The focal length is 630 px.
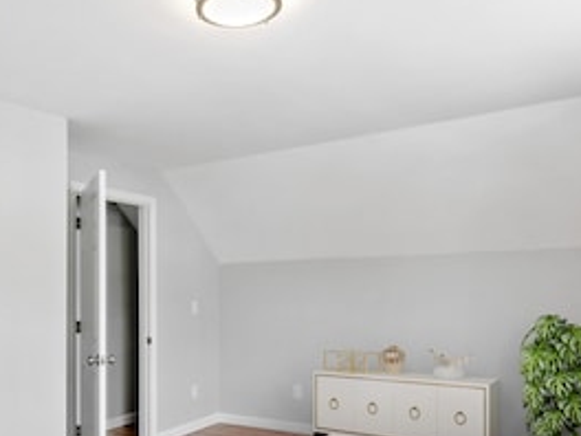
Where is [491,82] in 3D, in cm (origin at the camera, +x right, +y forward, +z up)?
(101, 366, 68)

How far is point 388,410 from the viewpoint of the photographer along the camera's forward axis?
16.8ft

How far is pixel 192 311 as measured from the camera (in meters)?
5.96

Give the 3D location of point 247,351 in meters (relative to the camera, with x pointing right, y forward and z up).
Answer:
(-0.45, 6.20, -1.34)

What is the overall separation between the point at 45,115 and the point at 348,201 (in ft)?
8.41

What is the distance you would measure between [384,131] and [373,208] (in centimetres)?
90

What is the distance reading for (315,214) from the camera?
5.50 m

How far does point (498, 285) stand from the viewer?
206 inches

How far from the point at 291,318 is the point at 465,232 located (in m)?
1.75

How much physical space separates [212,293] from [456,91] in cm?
338

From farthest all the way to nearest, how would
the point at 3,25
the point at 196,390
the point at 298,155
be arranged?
1. the point at 196,390
2. the point at 298,155
3. the point at 3,25

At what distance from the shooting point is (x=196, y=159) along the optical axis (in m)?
5.15

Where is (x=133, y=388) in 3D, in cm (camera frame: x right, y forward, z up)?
(-161, 609, -174)

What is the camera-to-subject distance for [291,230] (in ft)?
18.8

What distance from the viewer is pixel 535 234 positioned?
501 cm

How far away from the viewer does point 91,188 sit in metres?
4.02

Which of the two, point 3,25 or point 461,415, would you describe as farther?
point 461,415

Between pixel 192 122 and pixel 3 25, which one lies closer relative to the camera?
pixel 3 25

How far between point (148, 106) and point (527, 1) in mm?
2009

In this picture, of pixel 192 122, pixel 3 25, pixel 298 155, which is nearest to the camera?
pixel 3 25

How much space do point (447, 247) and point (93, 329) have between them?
2934mm

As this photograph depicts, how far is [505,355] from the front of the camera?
16.9 ft
